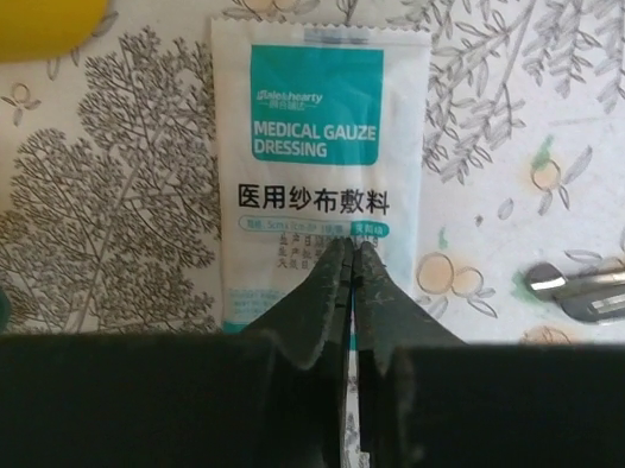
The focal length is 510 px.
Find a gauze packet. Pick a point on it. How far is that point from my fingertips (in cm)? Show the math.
Where the fingertips would meet: at (351, 253), depth ≈ 14.9 cm
Gauze packet: at (320, 84), depth ≈ 14.0 cm
Forward = object depth - fingertip depth = 14.0 - 14.9 = -0.9 cm
Right of the fingertips ≈ -0.8 cm
Down from the fingertips ≈ -4.7 cm
Total distance = √(forward² + right² + down²) = √((-0.9)² + (-0.8)² + (-4.7)²) = 4.9 cm
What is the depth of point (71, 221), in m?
0.158
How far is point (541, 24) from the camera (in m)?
0.134
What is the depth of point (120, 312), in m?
0.166
